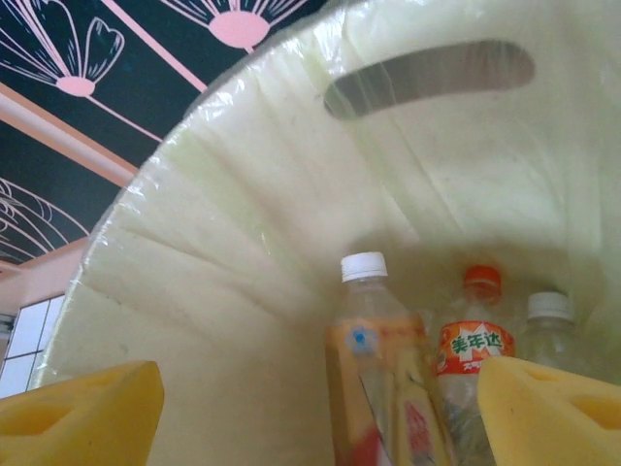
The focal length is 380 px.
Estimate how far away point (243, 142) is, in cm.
18.6
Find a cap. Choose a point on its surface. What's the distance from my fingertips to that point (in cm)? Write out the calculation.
Where the fingertips would meet: pixel (318, 378), depth ≈ 9.3 cm
Cap: pixel (367, 264), depth ≈ 23.4 cm
Ahead = object depth − fingertip depth = 23.4 − 9.3 = 14.1 cm
Right of the fingertips ≈ 3.3 cm
Down from the fingertips ≈ -1.8 cm
Distance = √(ahead² + right² + down²) = √(14.1² + 3.3² + (-1.8)²) = 14.6 cm
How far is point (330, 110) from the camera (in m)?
0.186
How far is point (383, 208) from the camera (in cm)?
24.2
